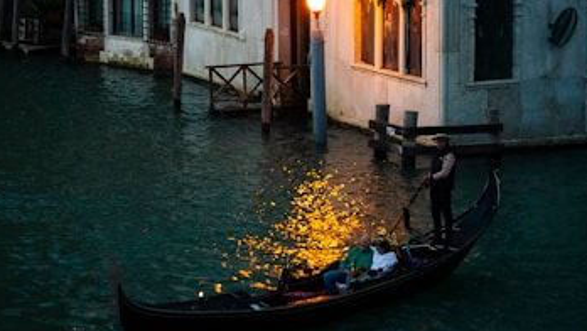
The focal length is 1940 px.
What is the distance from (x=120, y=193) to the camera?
106 ft

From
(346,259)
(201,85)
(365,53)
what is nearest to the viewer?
(346,259)

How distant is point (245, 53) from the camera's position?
1646 inches

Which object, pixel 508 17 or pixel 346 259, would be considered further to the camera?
pixel 508 17

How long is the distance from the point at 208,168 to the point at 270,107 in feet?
12.1

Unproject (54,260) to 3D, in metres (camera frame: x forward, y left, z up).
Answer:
(27.89, 3.44, -1.38)

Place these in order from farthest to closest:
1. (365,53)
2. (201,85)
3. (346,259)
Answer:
(201,85)
(365,53)
(346,259)

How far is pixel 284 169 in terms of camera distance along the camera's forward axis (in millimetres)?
33844

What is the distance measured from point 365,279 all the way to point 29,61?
2474cm

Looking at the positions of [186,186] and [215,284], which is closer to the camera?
[215,284]

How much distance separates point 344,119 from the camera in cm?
3779

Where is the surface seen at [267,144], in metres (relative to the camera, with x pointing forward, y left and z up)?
(36.31, 0.49, 0.40)

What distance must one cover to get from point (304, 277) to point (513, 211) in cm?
659

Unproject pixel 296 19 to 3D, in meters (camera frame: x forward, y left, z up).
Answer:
(40.13, -0.05, 3.03)

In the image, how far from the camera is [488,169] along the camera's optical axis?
109 ft

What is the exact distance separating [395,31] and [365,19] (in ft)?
4.90

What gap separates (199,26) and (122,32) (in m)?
3.74

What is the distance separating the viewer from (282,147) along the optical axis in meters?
35.9

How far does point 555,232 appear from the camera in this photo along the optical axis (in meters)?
29.1

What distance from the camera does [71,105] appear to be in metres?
41.0

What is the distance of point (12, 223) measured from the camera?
30.2 m

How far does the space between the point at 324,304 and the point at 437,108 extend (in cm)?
1062
